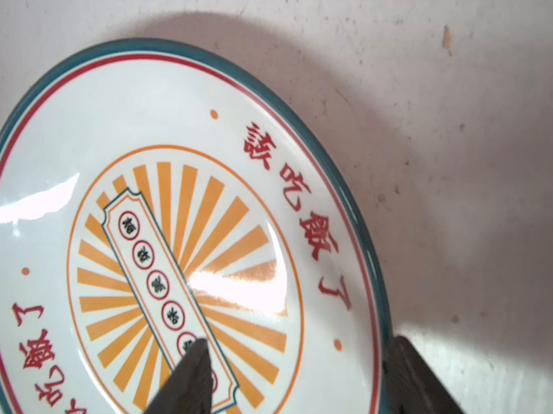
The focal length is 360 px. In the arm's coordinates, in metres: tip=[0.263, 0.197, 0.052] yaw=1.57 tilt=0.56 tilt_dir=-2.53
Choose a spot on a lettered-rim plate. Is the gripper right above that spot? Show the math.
Lettered-rim plate: at (135, 47)
Where the gripper would land: (345, 304)
Offset right in the image: about -0.081 m
Offset up in the image: about 0.089 m
Image right, in the arm's axes = (cos(yaw), sin(yaw)) = (cos(1.57), sin(1.57)) = (0.001, 1.000)
Image up, in the arm's axes = (-sin(yaw), cos(yaw)) = (-1.000, 0.001)
Move = offset right * image right + offset up * image up = -0.081 * (0.001, 1.000) + 0.089 * (-1.000, 0.001) = (-0.089, -0.081) m
Goal = tip + move = (0.263, 0.197) + (-0.089, -0.081) = (0.174, 0.116) m
Length of the move = sqrt((-0.089)^2 + (-0.081)^2) = 0.120 m
Lined up (within 0.02 m)? 0.120 >= 0.02, so no
